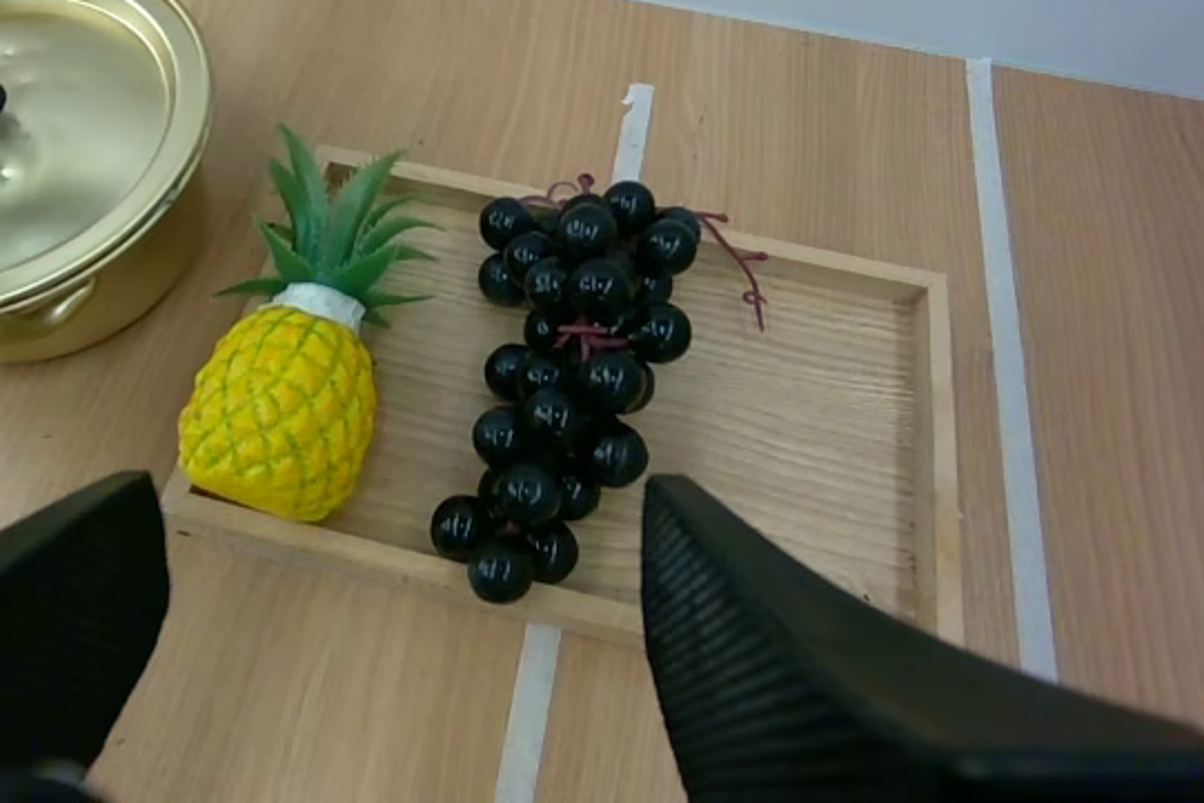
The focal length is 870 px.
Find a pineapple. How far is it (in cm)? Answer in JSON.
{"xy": [279, 419], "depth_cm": 25.7}
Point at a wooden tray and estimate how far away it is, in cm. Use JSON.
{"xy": [813, 423], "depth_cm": 32.2}
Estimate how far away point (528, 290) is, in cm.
30.0
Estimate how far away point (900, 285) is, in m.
0.340
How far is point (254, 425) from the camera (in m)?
0.255
